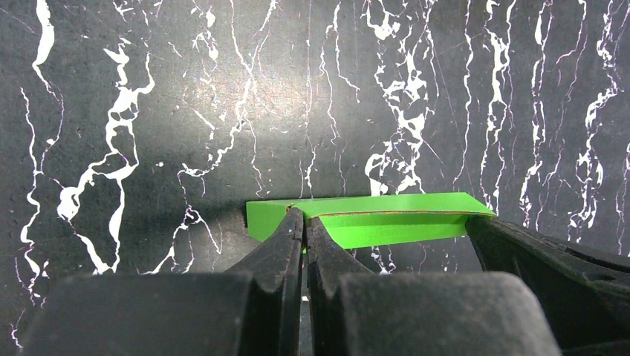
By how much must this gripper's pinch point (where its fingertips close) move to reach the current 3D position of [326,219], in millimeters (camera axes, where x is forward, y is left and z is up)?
(4, -11, -1)

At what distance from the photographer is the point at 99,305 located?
0.102 feet

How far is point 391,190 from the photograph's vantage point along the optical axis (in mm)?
278

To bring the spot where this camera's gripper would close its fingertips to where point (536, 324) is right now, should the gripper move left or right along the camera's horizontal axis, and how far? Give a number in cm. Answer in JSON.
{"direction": "right", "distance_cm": 2.4}

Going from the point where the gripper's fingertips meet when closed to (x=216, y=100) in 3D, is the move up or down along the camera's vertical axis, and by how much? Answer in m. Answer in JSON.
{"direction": "up", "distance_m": 0.073}

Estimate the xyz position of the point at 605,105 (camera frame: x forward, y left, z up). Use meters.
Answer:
(0.368, -0.344, 0.088)

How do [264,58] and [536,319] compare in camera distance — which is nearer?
[536,319]

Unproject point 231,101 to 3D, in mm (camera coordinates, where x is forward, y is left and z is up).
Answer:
(222, 54, 55)

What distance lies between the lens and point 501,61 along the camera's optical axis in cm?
30.4

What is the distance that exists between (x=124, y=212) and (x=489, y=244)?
0.225 metres

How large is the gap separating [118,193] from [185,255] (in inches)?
2.36

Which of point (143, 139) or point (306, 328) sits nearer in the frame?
point (143, 139)

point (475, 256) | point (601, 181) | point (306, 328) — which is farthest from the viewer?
point (601, 181)

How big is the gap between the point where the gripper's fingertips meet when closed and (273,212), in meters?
0.042

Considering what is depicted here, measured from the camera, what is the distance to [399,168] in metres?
0.278

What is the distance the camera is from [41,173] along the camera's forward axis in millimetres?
188

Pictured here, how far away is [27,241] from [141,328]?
22.3 cm

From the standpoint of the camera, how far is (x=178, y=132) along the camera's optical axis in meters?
0.212

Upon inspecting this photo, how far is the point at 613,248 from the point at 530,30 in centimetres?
31.0

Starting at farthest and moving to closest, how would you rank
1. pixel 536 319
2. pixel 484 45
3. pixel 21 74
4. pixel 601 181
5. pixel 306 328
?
pixel 601 181 → pixel 484 45 → pixel 306 328 → pixel 21 74 → pixel 536 319

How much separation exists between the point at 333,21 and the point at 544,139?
0.866 ft

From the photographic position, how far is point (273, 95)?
0.231 meters

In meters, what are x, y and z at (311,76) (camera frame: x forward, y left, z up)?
(0.240, -0.002, 0.078)

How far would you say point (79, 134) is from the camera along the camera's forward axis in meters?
0.193

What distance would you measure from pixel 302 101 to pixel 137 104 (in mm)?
111

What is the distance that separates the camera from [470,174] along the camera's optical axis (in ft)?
1.009

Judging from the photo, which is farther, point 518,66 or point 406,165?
point 518,66
